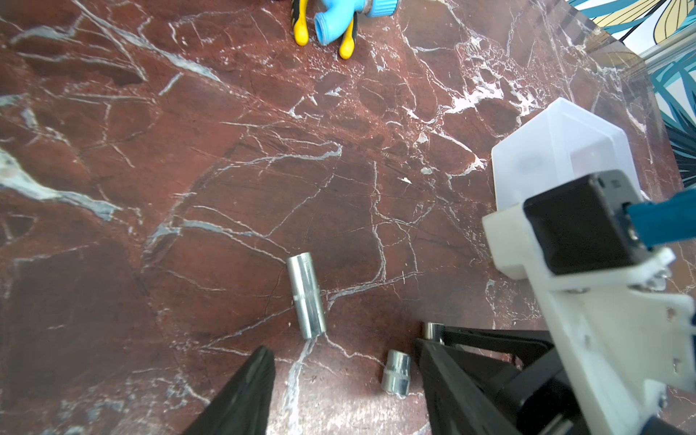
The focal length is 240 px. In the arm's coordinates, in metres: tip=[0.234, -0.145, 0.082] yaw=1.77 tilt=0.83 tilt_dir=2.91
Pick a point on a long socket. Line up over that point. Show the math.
Long socket: pixel (306, 295)
Spot straight below the gripper: (307, 330)
Error right in the picture ≈ -0.002 m
Error up in the picture ≈ 0.019 m
Picture right, in the arm's axes = (cos(yaw), sin(yaw)) = (cos(1.77), sin(1.77)) = (-0.198, 0.980)
Picture up, in the arm's axes = (-sin(yaw), cos(yaw)) = (-0.980, -0.198)
Move = error right × picture right + error up × picture up = -0.002 × (-0.198, 0.980) + 0.019 × (-0.980, -0.198) = (-0.018, -0.006) m
Target = tip + move = (0.234, -0.145) + (-0.018, -0.006) = (0.216, -0.151) m
Distance to move = √((-0.018)² + (-0.006)²) = 0.019 m
Lined up before the move (within 0.02 m)? 0.019 < 0.02, so yes
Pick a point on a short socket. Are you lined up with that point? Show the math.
Short socket: pixel (396, 373)
Spot straight below the gripper: (307, 330)
Error right in the picture ≈ 0.061 m
Error up in the picture ≈ -0.028 m
Picture right, in the arm's axes = (cos(yaw), sin(yaw)) = (cos(1.77), sin(1.77)) = (-0.198, 0.980)
Picture up, in the arm's axes = (-sin(yaw), cos(yaw)) = (-0.980, -0.198)
Move = error right × picture right + error up × picture up = 0.061 × (-0.198, 0.980) + (-0.028) × (-0.980, -0.198) = (0.015, 0.065) m
Target = tip + move = (0.234, -0.145) + (0.015, 0.065) = (0.249, -0.080) m
Distance to move = √(0.015² + 0.065²) = 0.067 m
Lined up (within 0.02 m)? 0.067 ≥ 0.02, so no
